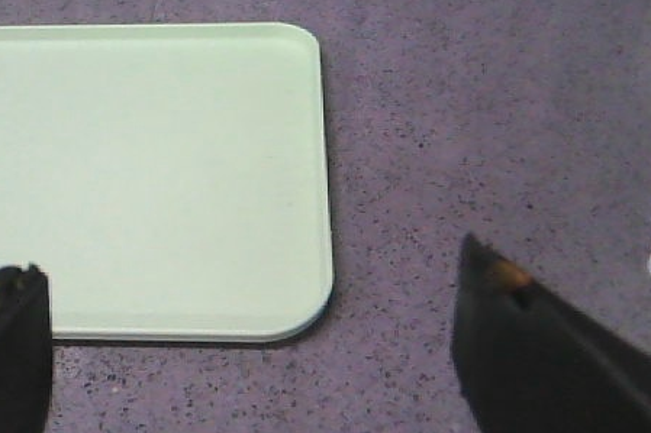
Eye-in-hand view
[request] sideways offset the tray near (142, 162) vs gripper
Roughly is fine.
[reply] Roughly 0.06 m to the left.
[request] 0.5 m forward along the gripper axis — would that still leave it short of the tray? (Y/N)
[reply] N
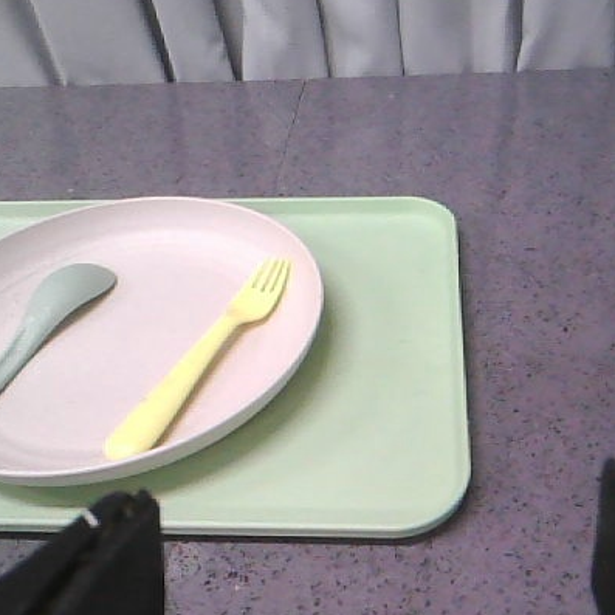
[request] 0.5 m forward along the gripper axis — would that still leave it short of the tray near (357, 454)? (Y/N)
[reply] N
